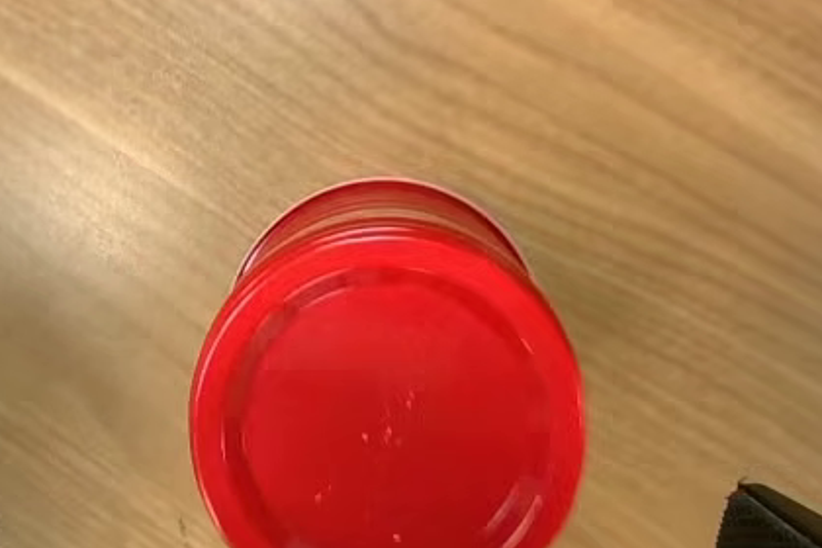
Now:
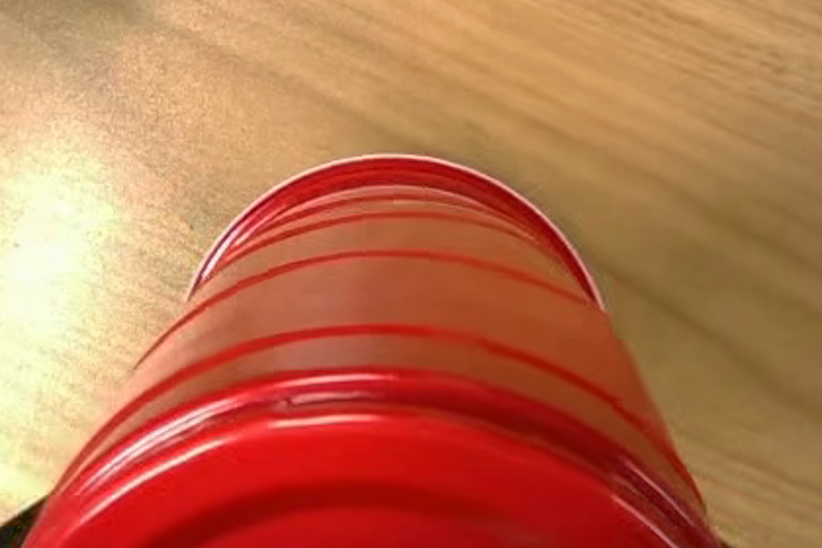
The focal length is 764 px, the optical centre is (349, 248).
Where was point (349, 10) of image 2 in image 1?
[600, 527]
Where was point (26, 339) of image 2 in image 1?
out of view
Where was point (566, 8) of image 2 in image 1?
out of view
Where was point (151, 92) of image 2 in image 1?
out of view
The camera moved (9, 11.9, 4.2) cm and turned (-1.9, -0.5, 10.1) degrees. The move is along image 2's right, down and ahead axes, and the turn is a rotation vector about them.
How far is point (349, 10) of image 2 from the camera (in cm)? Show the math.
Same point in image 1: (600, 527)
Lens distortion: small
Without the rotation = (600, 527) rotated by (1.9, 0.5, -10.1) degrees = (647, 451)
Disparity in y = 451 - 10 = 441 px
Pixels from centre = 451 - 248 = 203 px
Depth = (focal length × move down - pixels from centre × move ahead) / disparity = (764 × 11.9 - 203 × 4.2) / 441 = (9091.6 - 852.6) / 441 = 8239 / 441 = 18.7 cm
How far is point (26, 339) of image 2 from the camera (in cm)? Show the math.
Same point in image 1: out of view, so can't triangulate
Estimated depth ≈ 19.2 cm
